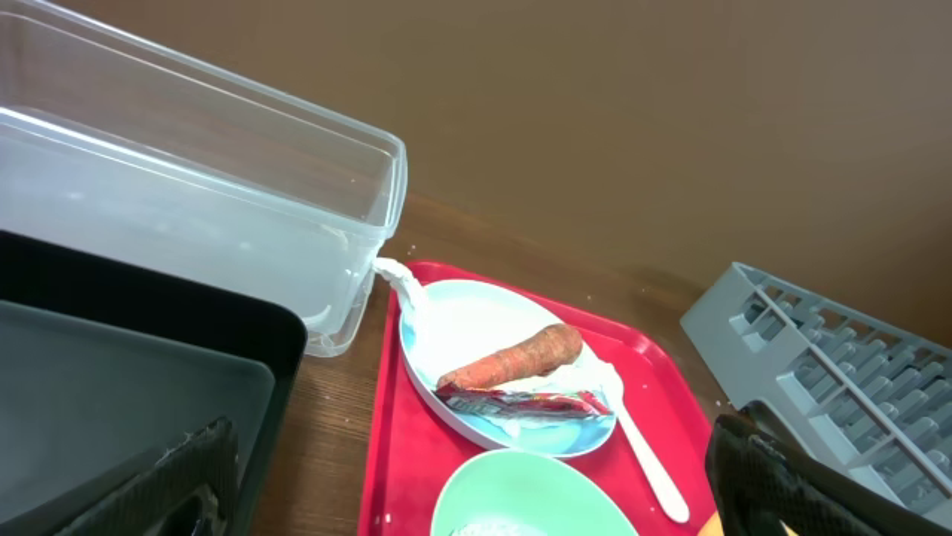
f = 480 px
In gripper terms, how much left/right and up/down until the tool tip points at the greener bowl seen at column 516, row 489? right: 2.3 cm, then down: 15.6 cm
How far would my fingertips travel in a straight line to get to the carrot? 28.8 cm
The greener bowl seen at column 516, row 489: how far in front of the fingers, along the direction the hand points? 11.6 cm
